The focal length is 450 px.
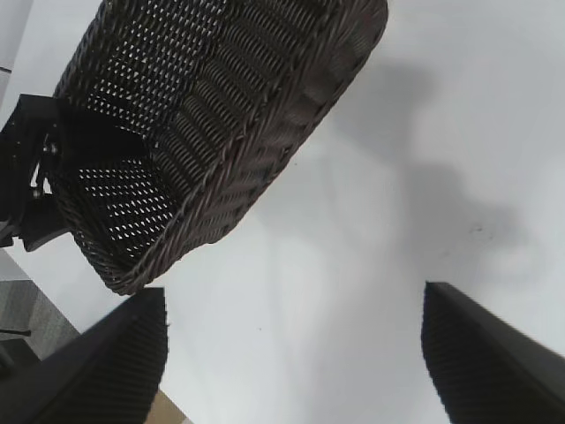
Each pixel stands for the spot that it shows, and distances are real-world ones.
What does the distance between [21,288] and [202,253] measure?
1.803m

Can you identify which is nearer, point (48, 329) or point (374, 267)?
point (374, 267)

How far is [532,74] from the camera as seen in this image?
0.282 metres

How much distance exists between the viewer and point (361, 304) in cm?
31.0

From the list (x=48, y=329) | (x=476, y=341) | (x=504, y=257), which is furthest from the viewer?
(x=48, y=329)

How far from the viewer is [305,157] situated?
0.352m

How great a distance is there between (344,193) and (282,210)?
2.12 inches

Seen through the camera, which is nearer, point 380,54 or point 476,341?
point 476,341

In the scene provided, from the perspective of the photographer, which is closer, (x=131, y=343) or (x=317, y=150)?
(x=131, y=343)

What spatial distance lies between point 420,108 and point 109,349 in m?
0.275

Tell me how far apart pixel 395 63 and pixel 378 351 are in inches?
7.93

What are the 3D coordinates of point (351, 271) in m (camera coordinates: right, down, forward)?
(0.047, 0.049, 0.318)

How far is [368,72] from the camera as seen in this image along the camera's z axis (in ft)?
1.106

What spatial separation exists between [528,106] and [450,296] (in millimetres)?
219

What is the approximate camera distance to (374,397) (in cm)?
29.4

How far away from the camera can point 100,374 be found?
0.083 metres

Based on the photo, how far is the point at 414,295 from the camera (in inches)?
11.55

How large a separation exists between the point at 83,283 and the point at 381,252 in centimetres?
30.5

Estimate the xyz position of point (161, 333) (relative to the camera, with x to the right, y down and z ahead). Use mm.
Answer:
(-32, 33, 116)

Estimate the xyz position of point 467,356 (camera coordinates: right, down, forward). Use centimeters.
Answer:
(3.8, 3.2, 9.6)

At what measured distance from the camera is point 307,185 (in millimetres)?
347

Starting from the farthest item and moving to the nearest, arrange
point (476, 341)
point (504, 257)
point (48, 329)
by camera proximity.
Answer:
point (48, 329)
point (504, 257)
point (476, 341)

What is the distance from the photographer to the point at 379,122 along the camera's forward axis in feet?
1.059
